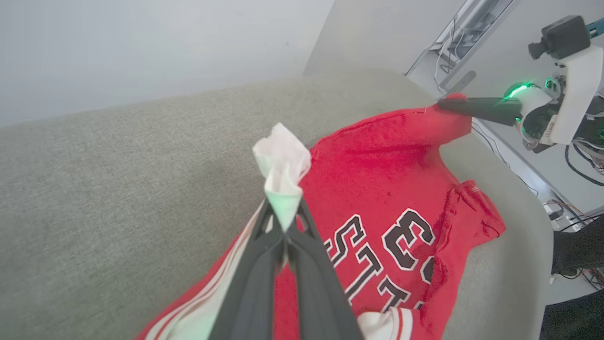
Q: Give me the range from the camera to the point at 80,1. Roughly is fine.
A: 28cm.
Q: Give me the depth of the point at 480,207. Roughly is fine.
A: 37cm.
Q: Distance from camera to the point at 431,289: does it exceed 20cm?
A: Yes.
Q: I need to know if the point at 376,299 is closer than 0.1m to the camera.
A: No.
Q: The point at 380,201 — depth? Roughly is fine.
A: 32cm.
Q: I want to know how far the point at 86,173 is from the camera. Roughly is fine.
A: 21cm.
